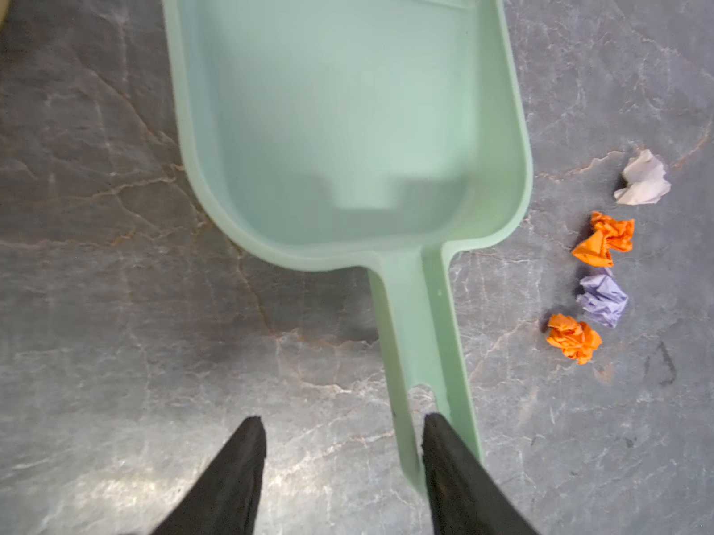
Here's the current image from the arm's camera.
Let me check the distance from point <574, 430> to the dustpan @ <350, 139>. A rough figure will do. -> 23 cm
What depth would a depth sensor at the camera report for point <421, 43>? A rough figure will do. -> 14 cm
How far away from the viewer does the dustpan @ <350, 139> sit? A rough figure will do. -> 13 cm
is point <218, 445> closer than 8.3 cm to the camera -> no
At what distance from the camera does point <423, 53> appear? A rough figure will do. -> 14 cm
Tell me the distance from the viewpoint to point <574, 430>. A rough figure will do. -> 21 cm
